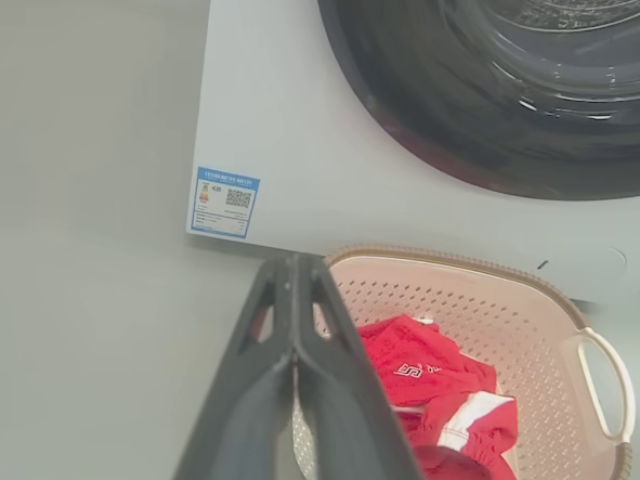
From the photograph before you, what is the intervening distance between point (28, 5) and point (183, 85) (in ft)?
1.088

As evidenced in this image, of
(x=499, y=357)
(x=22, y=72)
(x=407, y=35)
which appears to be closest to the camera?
(x=407, y=35)

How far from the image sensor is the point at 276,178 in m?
0.575

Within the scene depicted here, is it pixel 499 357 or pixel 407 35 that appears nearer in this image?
pixel 407 35

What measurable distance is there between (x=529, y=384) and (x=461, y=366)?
9.2 centimetres

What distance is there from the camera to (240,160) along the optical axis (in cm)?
56.0

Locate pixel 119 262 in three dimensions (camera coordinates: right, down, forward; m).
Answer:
(-0.241, 0.028, 0.635)

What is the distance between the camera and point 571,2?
1.430 feet

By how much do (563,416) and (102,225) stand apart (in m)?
0.566

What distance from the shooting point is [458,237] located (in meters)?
0.643

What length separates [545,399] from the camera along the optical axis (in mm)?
577

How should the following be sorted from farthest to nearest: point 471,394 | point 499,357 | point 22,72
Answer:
point 22,72 → point 499,357 → point 471,394

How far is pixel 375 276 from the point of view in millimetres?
577

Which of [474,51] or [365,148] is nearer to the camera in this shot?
[474,51]

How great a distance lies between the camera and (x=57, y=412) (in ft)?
1.678

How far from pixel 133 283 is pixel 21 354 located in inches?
5.50

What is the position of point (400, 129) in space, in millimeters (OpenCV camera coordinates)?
(70, -96, 471)

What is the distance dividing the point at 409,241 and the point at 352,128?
0.191 m

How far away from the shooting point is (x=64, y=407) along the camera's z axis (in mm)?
516

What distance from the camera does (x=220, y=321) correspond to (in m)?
0.619

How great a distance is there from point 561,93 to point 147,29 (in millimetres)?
769

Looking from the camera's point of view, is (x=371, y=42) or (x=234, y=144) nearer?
(x=371, y=42)

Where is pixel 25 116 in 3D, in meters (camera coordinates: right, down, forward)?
(-0.424, -0.177, 0.748)
